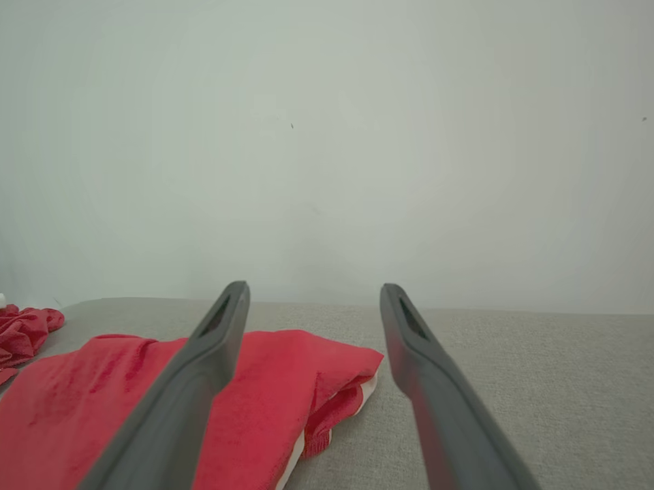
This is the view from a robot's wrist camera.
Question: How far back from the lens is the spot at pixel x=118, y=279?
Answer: 0.848 meters

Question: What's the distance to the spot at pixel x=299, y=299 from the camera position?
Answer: 0.724 meters

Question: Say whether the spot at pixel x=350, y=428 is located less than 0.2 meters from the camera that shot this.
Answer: no

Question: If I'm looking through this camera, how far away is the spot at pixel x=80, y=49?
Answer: 0.638 meters

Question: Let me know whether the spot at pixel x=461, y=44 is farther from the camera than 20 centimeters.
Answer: yes

